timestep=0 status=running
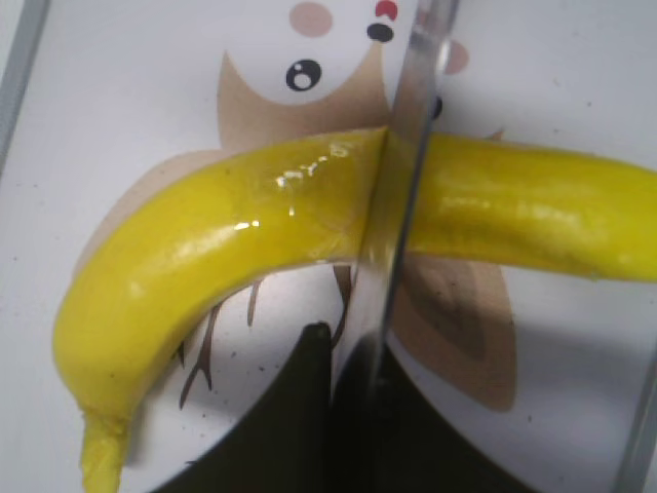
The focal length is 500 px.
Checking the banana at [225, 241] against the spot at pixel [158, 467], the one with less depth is the banana at [225, 241].
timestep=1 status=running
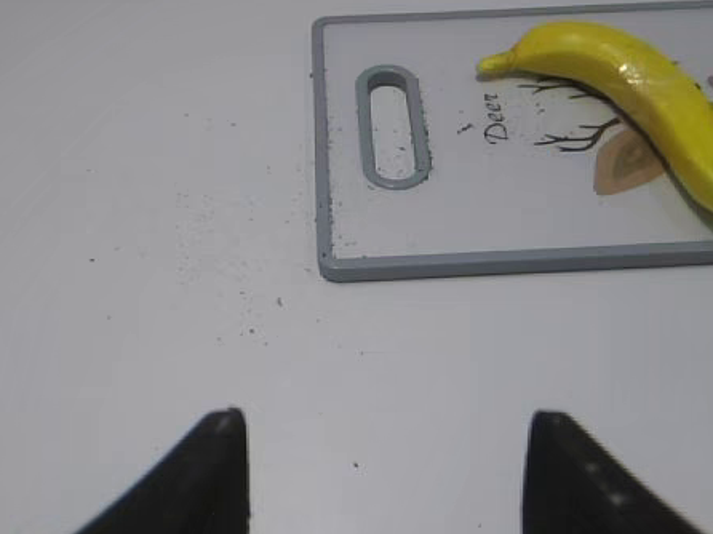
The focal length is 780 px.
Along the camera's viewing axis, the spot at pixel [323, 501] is 0.34 metres out.
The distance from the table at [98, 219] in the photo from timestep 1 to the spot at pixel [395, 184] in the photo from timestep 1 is 0.17 metres.
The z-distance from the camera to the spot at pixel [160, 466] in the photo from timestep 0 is 0.15 metres.
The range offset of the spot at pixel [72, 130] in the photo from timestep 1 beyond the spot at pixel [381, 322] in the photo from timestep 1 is 0.10 metres.
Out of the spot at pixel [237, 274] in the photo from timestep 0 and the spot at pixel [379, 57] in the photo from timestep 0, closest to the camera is the spot at pixel [237, 274] in the photo from timestep 0.
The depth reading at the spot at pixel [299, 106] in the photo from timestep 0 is 0.14 metres.
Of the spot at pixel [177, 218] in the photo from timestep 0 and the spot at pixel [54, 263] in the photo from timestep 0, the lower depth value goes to the spot at pixel [177, 218] in the photo from timestep 0.
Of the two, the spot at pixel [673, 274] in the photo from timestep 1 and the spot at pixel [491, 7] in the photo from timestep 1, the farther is the spot at pixel [491, 7] in the photo from timestep 1.
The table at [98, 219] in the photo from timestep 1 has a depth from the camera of 0.45 metres.
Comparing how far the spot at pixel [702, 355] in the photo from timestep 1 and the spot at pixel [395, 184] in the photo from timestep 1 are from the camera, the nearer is the spot at pixel [702, 355] in the photo from timestep 1.
